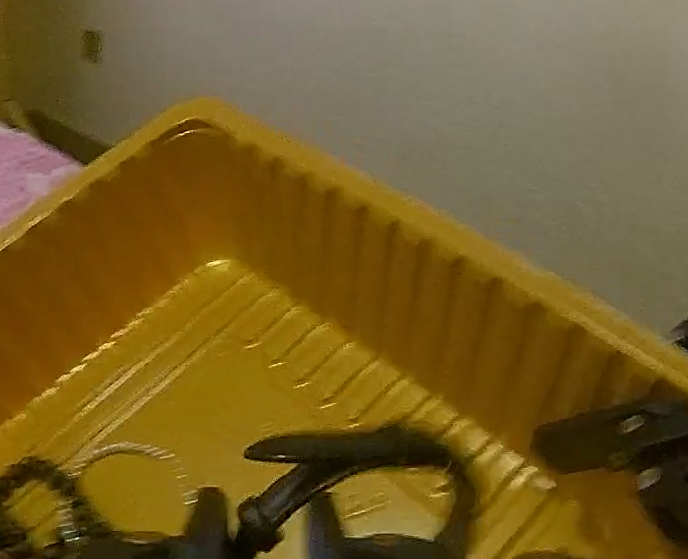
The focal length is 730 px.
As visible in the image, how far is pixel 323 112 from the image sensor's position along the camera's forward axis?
150.3 cm

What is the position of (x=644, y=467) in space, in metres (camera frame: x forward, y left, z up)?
(0.182, -0.082, -0.049)

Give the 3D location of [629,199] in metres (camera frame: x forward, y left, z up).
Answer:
(1.165, -0.483, 0.138)

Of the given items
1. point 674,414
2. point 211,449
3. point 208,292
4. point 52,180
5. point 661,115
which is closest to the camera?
point 674,414

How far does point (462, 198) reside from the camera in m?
1.37

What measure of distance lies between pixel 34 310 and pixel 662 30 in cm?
106.4

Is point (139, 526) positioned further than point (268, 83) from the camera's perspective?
No

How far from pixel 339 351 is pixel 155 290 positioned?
90 millimetres

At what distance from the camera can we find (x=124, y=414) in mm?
287

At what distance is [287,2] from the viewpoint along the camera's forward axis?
1.47m

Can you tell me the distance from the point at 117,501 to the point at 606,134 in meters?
1.09

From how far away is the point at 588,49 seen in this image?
44.19 inches

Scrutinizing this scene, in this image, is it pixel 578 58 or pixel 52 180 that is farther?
pixel 578 58

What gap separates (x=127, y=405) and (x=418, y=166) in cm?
117.2

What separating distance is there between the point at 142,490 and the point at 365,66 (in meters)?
1.25

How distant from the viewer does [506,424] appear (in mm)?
258

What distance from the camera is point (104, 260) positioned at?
305mm

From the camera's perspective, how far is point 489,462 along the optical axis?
10.18 inches

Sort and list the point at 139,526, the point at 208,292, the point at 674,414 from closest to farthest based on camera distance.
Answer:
the point at 674,414
the point at 139,526
the point at 208,292

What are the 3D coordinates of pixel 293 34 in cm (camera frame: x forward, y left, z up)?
(148.6, 9.9, 51.8)

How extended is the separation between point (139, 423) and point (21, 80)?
81.34 inches

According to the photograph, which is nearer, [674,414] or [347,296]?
[674,414]

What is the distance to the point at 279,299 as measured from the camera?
0.32 metres
